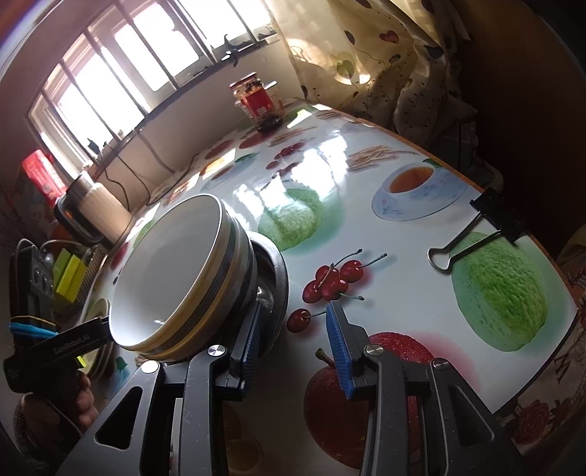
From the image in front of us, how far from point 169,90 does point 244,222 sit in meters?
0.675

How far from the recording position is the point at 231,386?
0.063 meters

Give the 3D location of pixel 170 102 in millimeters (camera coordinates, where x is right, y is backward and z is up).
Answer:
(-383, -521, 462)

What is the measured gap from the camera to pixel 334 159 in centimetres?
25.7

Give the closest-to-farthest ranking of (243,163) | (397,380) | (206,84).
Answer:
(397,380) → (243,163) → (206,84)

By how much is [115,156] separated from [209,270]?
0.831 m

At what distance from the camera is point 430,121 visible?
0.391m

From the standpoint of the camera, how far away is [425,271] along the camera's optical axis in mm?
132

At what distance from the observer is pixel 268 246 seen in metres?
0.156

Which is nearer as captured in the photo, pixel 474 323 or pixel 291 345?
pixel 474 323

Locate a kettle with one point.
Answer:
(99, 209)

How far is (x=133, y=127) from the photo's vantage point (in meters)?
0.535

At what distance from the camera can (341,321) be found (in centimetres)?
9.7

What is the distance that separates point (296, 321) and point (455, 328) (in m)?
0.107

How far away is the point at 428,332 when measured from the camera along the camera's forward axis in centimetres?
10.9

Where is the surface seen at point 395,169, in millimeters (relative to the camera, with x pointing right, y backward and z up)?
(103, -200, 80)

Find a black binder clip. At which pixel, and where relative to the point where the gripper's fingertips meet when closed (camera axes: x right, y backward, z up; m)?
(476, 227), offset (0.137, 0.002, 0.053)

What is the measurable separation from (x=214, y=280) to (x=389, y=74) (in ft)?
1.947

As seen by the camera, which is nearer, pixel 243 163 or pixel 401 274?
pixel 401 274
